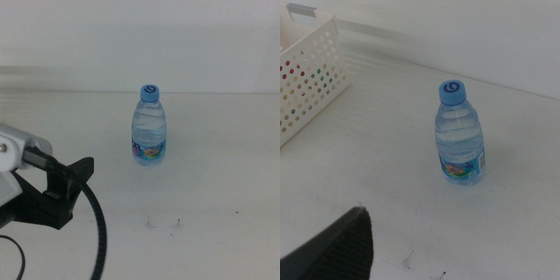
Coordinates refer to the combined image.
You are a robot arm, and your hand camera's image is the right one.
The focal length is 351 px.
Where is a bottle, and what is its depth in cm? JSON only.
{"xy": [459, 136], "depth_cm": 43.4}
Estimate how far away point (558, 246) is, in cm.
44.5
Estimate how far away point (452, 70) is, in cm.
72.4
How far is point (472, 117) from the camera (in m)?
0.43
